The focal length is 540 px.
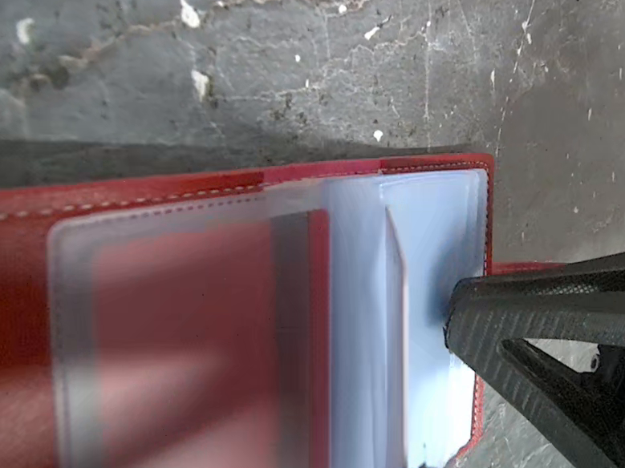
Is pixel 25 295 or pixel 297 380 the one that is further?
pixel 297 380

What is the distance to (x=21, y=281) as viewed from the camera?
0.302 ft

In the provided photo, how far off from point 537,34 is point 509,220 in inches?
2.89

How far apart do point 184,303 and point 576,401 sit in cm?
12.4

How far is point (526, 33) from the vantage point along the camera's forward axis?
20.0 cm

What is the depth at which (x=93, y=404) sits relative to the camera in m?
0.102

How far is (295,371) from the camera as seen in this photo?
13.2cm

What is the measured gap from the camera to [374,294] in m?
0.146

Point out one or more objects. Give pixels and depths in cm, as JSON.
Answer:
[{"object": "pale sleeves", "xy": [433, 248], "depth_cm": 16.5}, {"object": "credit card", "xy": [395, 332], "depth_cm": 15.3}]

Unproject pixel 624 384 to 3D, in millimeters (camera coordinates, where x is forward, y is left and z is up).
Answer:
(163, -103, -46)

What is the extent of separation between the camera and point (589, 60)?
248mm

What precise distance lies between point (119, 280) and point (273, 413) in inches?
1.93

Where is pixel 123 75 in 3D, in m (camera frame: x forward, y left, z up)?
(0.103, 0.033, 0.027)

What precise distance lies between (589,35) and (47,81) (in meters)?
0.243

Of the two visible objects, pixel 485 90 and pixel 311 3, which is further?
pixel 485 90

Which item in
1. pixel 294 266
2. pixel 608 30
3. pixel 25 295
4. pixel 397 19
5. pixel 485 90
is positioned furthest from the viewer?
pixel 608 30

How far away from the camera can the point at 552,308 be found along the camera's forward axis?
0.145 meters

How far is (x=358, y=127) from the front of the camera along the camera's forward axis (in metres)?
0.145
